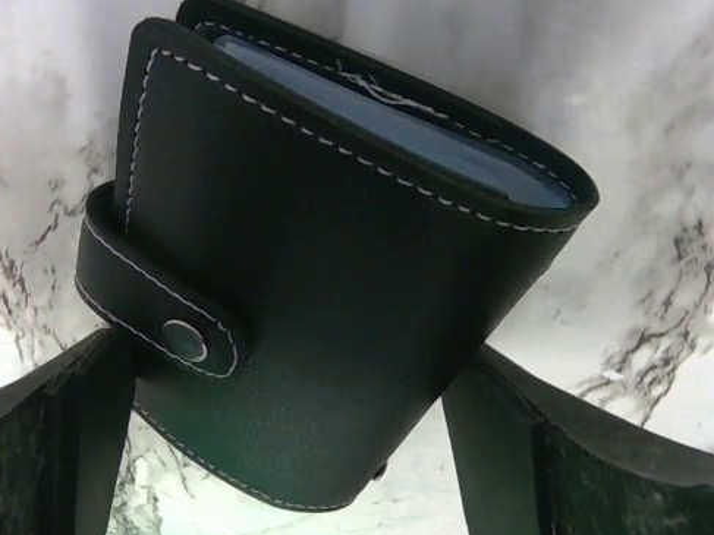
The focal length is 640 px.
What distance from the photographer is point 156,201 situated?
10.9cm

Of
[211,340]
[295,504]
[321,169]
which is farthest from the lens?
[295,504]

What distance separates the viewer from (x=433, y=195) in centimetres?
9.2

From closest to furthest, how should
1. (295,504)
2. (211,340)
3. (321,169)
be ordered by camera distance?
(321,169)
(211,340)
(295,504)

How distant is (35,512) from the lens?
0.092 m

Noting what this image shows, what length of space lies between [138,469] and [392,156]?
151mm

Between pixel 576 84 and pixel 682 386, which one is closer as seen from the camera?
pixel 576 84

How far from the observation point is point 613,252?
133 millimetres

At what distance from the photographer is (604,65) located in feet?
0.360

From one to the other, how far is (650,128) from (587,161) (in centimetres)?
1.2

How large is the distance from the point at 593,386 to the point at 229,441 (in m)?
0.088

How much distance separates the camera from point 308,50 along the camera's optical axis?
107 mm

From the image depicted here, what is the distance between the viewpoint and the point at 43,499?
94 millimetres

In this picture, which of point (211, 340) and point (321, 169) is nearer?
point (321, 169)

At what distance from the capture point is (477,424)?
0.390ft

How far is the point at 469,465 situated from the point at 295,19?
8.8cm

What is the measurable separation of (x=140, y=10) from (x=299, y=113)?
41mm

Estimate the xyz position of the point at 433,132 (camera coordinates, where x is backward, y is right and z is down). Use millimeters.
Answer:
(-110, 13, -23)

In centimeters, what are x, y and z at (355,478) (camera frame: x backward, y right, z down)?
(-13.8, -0.1, 4.6)

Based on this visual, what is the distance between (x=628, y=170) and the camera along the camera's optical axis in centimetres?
12.2

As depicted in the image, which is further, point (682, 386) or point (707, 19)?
point (682, 386)

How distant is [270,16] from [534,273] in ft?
0.201

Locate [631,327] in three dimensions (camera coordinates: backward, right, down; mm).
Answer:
(-145, 60, 13)
